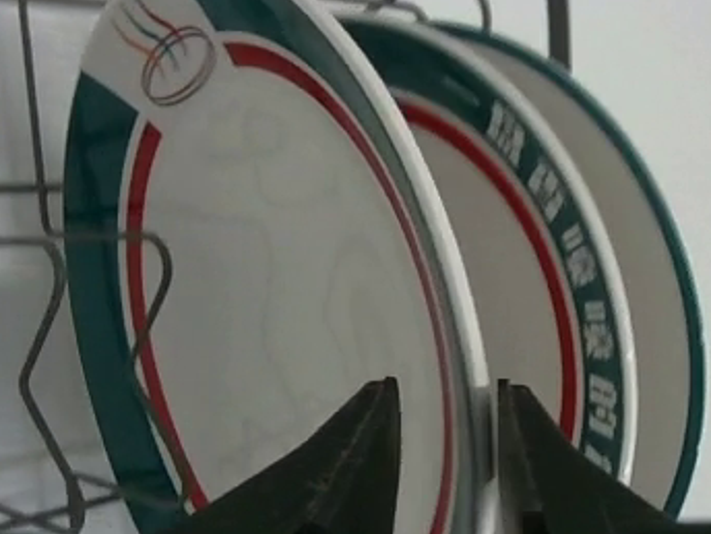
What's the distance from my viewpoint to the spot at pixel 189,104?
Approximately 20.8 cm

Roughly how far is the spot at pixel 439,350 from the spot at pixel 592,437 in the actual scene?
Approximately 6.5 cm

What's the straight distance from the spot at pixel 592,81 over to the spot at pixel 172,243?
Approximately 30.9 cm

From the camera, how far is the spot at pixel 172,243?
Approximately 23.4 cm

